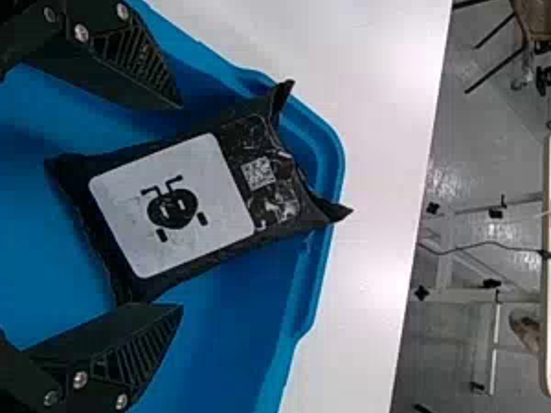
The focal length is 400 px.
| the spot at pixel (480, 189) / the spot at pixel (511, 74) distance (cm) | 103 |
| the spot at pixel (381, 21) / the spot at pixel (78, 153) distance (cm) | 33 |
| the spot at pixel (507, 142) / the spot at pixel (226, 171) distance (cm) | 264 |
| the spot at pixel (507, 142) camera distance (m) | 2.35 |
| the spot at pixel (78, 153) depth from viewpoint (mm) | 226 |
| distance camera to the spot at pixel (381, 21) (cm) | 41 |
